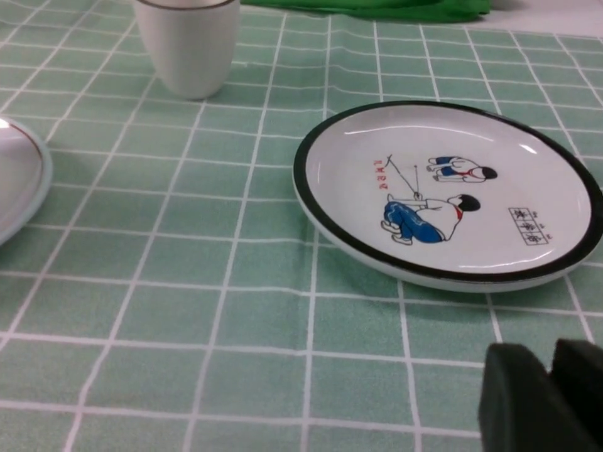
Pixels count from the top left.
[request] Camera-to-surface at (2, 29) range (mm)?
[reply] 499
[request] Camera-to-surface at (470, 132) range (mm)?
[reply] 385
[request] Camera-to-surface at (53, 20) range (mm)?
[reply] 517
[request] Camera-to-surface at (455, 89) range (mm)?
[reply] 448
